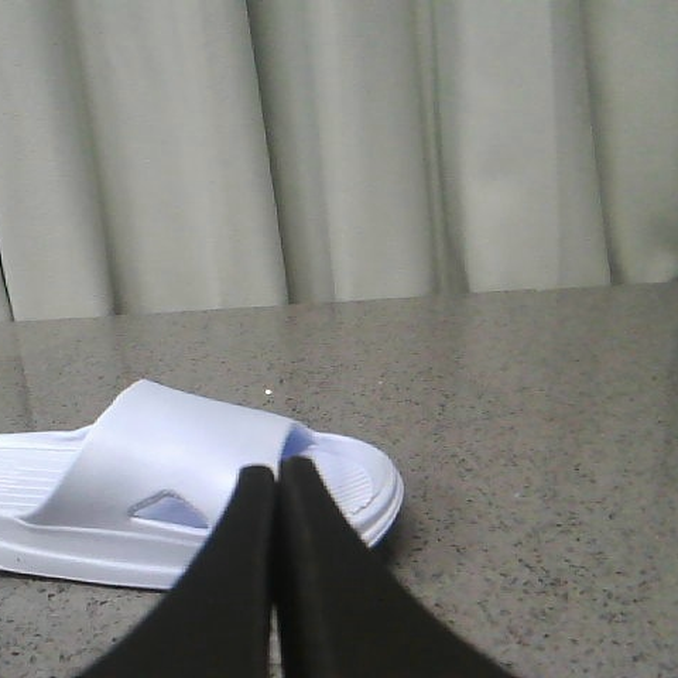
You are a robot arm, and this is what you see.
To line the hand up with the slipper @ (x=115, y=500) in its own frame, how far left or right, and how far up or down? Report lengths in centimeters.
left by 6.2 cm; down by 8.6 cm

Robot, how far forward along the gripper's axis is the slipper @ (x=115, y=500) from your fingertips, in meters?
0.128 m

